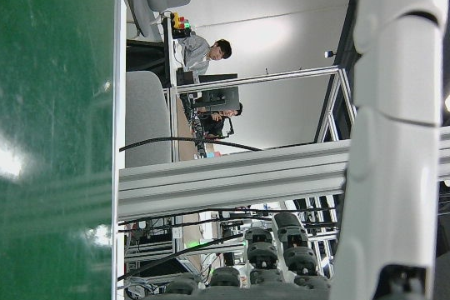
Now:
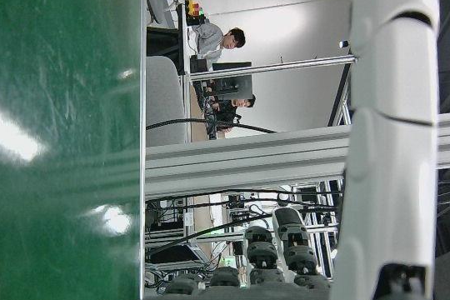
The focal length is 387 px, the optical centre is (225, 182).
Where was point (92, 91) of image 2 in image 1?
[56, 123]
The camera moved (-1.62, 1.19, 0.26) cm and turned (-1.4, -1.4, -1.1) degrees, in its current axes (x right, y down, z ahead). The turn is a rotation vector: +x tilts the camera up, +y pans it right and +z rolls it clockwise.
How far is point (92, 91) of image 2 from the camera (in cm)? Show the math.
Same point in image 1: (56, 123)
Lens distortion: small
With the camera's turn undone = (56, 123) rotated by (1.4, 1.4, 1.1) degrees = (68, 111)
Shift in x = 68 - 92 = -24 px
Pixels from centre = 68 - 225 = -157 px
Depth = (focal length * move right - pixels from centre * move ahead) / shift = (387 * (-1.62) - (-157) * 0.26) / (-24) = (-626.94 - (-40.82)) / (-24) = -586.12 / (-24) = 24.4 cm
